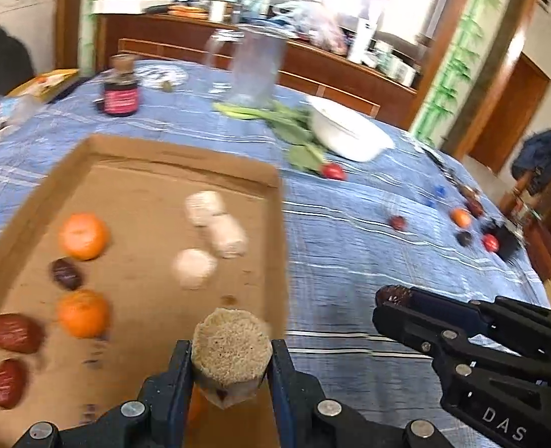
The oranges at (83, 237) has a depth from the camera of 19.0 cm.
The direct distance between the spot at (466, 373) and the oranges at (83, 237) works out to 23.7 cm.
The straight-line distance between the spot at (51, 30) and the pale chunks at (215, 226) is 153.6 cm.
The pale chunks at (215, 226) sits 24.4 cm from the camera.
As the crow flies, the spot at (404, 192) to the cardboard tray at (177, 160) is 34.2 cm.
